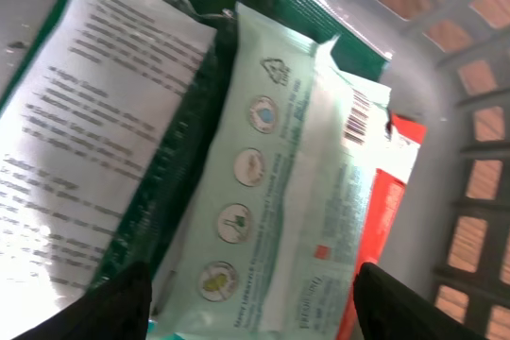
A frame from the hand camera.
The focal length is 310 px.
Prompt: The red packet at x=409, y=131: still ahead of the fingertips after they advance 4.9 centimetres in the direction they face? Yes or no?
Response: yes

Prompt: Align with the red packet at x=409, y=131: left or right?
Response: right

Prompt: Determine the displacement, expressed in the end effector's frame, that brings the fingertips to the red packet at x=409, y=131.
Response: 8.2 centimetres right, 2.1 centimetres up, 7.9 centimetres forward

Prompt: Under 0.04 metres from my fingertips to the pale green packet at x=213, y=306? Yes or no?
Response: yes

